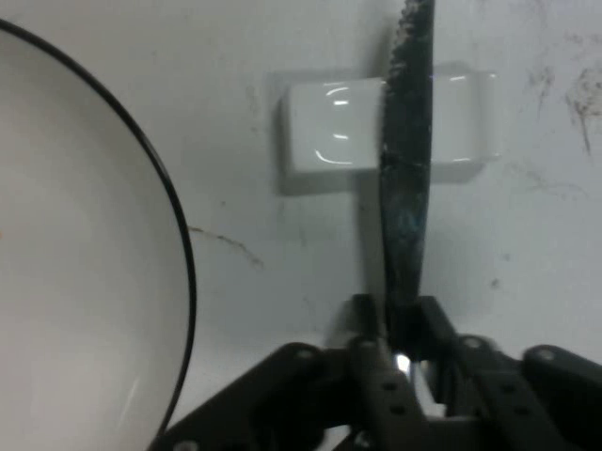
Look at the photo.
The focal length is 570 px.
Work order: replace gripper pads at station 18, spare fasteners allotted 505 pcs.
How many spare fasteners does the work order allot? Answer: The work order allots 505 pcs of spare fasteners.
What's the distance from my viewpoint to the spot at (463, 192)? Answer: 207 mm.
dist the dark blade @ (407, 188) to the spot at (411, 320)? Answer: 43 mm.
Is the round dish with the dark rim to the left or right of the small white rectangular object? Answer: Left
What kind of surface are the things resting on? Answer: A scuffed, pale flat surface
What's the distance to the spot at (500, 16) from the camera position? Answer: 207 mm.
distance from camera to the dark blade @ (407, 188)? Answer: 184 mm.
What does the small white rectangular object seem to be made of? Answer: Glossy ceramic or plastic
